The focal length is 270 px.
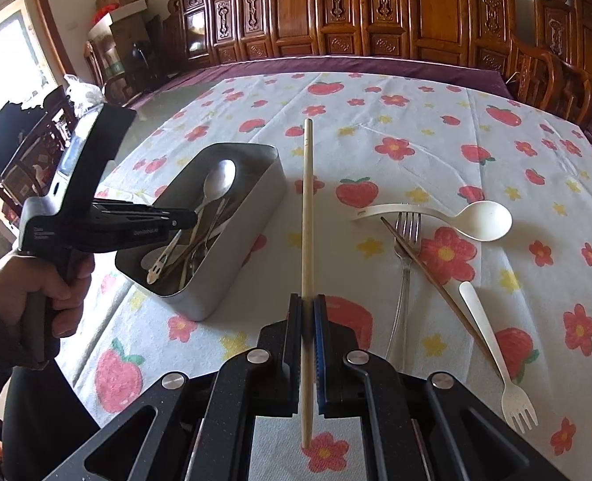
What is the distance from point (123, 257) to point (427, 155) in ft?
1.313

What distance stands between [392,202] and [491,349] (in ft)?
0.616

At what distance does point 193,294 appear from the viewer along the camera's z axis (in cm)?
21.4

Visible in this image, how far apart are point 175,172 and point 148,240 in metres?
0.282

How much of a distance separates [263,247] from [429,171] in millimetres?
227

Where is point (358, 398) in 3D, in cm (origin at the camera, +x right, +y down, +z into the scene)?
(1.7, 4.5, 6.6)

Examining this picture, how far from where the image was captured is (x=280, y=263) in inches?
10.61

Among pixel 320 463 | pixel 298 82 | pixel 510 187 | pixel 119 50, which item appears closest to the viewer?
pixel 320 463

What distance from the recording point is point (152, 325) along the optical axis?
0.251 m

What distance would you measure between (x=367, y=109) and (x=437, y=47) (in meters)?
0.851

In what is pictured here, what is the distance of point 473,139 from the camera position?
0.337 metres

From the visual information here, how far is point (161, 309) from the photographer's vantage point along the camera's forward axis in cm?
26.1

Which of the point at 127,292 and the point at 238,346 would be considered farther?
the point at 127,292

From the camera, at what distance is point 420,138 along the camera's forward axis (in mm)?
355

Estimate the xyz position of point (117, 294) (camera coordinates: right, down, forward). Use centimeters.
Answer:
(-22.6, 6.9, 28.5)

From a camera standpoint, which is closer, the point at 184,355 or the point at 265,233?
the point at 184,355

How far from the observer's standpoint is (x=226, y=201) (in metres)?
0.327

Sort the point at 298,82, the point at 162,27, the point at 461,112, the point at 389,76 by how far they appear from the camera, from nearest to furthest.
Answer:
the point at 461,112, the point at 389,76, the point at 298,82, the point at 162,27

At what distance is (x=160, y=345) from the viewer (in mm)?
235

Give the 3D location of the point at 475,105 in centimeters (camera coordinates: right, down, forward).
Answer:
(35.2, -26.6, 40.1)

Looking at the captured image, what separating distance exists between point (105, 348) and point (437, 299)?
0.355 m

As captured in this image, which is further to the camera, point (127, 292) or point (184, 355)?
point (127, 292)

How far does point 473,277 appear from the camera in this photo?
21.5 centimetres
